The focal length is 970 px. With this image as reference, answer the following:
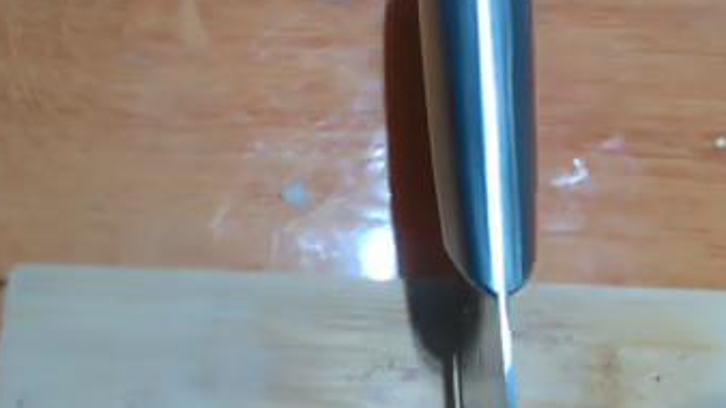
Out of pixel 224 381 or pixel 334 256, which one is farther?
pixel 334 256

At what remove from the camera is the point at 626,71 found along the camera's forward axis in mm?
312

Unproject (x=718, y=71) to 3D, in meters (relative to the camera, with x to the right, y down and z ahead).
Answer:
(0.112, -0.041, 0.312)

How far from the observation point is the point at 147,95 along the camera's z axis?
12.13 inches

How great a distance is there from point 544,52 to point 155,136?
0.414ft

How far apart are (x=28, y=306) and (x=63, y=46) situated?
0.087 m

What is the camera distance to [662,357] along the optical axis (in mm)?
276

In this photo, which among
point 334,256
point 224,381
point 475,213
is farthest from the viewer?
point 334,256

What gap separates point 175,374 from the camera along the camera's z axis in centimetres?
27.2

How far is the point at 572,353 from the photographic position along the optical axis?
277 mm

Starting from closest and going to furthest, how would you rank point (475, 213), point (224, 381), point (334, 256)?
point (475, 213), point (224, 381), point (334, 256)

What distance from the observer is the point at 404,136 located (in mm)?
306

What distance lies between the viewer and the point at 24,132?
30.5 cm

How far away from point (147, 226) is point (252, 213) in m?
0.033

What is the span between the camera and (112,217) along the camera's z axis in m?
0.299

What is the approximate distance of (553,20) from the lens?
316 mm

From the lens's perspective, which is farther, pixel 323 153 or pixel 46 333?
pixel 323 153

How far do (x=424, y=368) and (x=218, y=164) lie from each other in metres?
0.091

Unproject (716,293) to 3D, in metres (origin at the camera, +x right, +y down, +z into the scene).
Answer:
(0.102, 0.026, 0.284)

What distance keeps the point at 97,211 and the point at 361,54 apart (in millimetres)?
97

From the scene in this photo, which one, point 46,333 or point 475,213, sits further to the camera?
point 46,333

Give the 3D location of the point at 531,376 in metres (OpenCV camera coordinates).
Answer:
(0.048, 0.049, 0.274)

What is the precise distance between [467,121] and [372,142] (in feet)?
0.388
